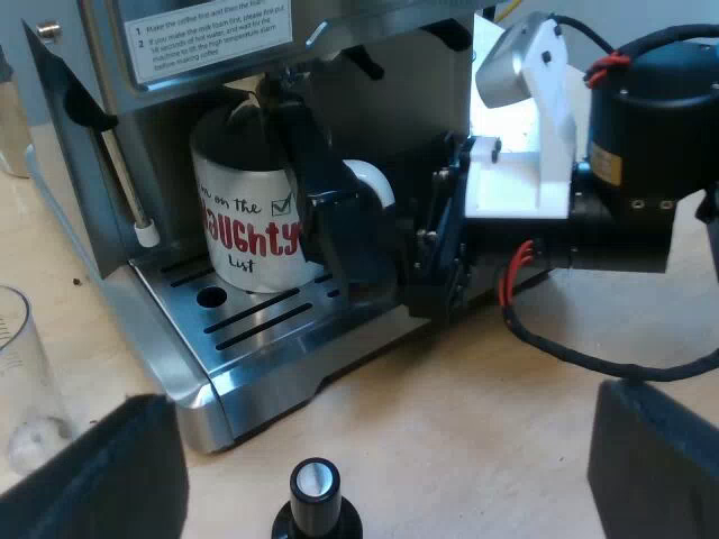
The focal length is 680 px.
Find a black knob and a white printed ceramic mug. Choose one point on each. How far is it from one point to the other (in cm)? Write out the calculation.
Black knob: pixel (316, 511), depth ~ 32.8 cm
White printed ceramic mug: pixel (251, 219), depth ~ 38.7 cm
Offset across the image ~ 15.2 cm
Depth offset = 38.7 - 32.8 = 5.9 cm
Total distance = sqrt(offset across the image**2 + depth offset**2) = sqrt(15.2**2 + 5.9**2) = 16.3 cm
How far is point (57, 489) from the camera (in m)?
0.085
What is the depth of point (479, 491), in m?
0.404
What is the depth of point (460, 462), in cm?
41.7
